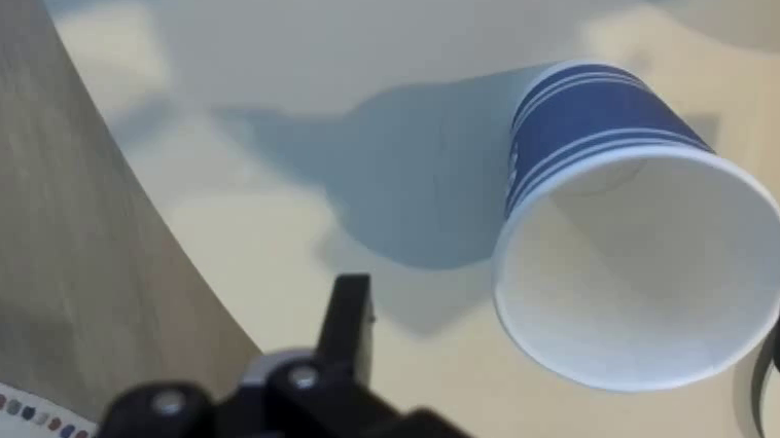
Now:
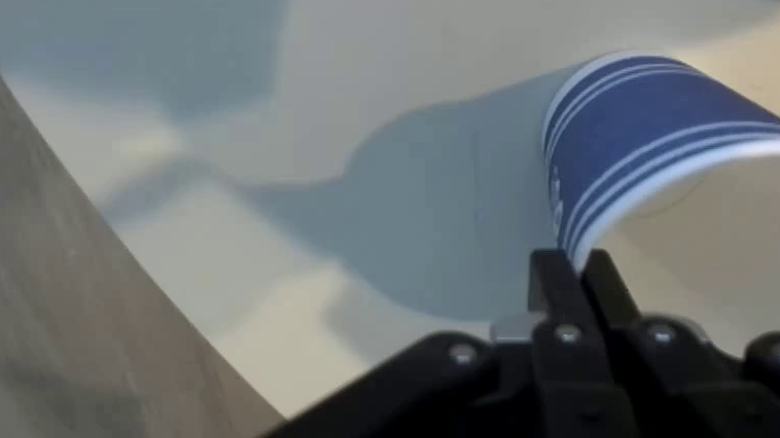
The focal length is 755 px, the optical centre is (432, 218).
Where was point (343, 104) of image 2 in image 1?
[347, 69]
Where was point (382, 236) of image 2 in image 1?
[363, 185]
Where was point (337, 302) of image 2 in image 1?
[325, 235]
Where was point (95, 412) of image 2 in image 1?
[26, 335]
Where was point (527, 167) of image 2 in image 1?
[491, 142]
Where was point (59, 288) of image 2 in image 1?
[5, 208]
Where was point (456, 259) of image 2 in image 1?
[422, 212]
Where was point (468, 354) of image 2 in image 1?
on the gripper
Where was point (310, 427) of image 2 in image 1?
on the gripper
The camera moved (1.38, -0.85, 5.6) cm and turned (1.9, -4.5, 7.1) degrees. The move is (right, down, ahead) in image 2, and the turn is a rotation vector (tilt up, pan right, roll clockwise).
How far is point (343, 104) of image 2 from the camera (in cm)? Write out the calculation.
In image 1: (347, 69)
Lens distortion: small
With the camera's turn undone = (347, 69) rotated by (-1.9, 4.5, -7.1) degrees = (391, 104)
Shift in x = 391 - 343 = 48 px
Pixels from centre = 391 - 432 = -41 px
Depth = (focal length * move right - pixels from centre * move ahead) / shift = (755 * 1.38 - (-41) * 5.6) / 48 = (1041.9 - (-229.6)) / 48 = 1271.5 / 48 = 26.5 cm
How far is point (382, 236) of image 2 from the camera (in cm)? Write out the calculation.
In image 1: (363, 185)
Lens distortion: small
With the camera's turn undone = (363, 185) rotated by (-1.9, 4.5, -7.1) degrees = (420, 215)
Shift in x = 420 - 382 = 38 px
Pixels from centre = 420 - 432 = -12 px
Depth = (focal length * move right - pixels from centre * move ahead) / shift = (755 * 1.38 - (-12) * 5.6) / 38 = (1041.9 - (-67.2)) / 38 = 1109.1 / 38 = 29.2 cm
